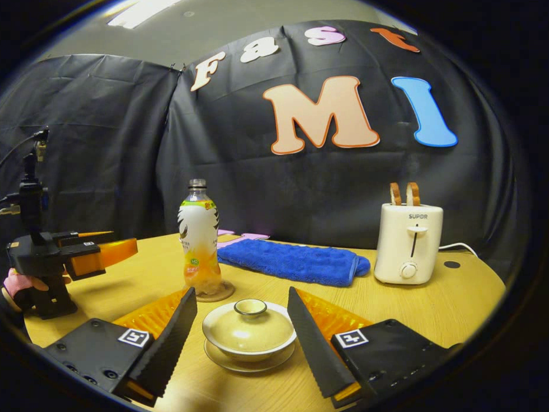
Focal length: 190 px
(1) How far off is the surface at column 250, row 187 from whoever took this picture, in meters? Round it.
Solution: 0.82 meters.
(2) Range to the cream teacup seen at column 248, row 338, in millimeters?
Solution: 119 millimeters.
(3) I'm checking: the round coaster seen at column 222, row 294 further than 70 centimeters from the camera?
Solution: No.
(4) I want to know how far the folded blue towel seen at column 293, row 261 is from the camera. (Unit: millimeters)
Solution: 416 millimeters.
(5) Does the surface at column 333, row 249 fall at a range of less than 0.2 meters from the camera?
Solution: No.
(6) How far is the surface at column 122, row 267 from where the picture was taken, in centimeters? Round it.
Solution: 35 centimeters.
